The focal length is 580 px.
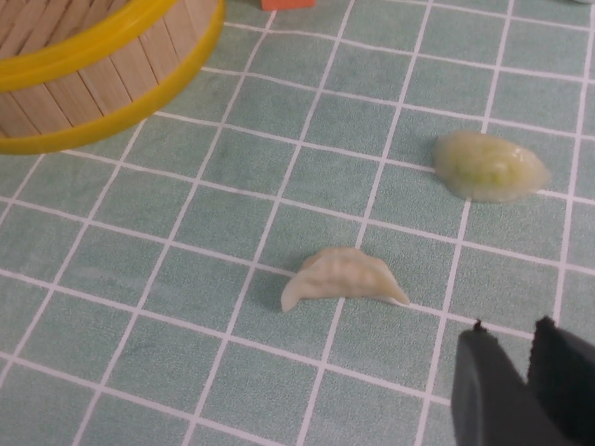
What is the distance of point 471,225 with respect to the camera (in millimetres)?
299

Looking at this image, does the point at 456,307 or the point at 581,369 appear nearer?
the point at 581,369

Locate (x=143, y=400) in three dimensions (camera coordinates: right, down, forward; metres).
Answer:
(-0.072, 0.084, 0.269)

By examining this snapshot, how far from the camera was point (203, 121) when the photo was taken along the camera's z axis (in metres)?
0.349

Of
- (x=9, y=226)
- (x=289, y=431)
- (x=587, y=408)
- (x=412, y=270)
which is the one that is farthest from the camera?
(x=9, y=226)

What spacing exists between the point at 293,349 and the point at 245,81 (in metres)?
0.176

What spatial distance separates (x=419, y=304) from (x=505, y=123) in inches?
4.77

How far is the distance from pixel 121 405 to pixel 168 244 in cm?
8.6

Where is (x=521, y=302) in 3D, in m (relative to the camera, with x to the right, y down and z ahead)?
(0.106, 0.038, 0.276)

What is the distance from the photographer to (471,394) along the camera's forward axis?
91mm

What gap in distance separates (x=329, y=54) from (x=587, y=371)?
0.994 ft

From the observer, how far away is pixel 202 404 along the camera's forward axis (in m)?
0.266

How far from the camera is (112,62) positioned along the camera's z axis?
309mm

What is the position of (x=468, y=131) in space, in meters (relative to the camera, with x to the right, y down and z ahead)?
(0.090, -0.048, 0.307)

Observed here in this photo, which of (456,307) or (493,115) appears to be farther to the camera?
(493,115)

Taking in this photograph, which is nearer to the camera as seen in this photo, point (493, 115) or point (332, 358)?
point (332, 358)

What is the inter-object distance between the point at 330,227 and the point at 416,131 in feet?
0.256

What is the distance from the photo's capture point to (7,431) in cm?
26.8

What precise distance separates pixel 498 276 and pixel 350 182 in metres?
0.091

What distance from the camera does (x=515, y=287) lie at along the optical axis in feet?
0.920

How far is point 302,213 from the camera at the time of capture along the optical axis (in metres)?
0.312

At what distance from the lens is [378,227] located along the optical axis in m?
0.304

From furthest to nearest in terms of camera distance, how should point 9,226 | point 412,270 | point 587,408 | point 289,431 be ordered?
point 9,226, point 412,270, point 289,431, point 587,408
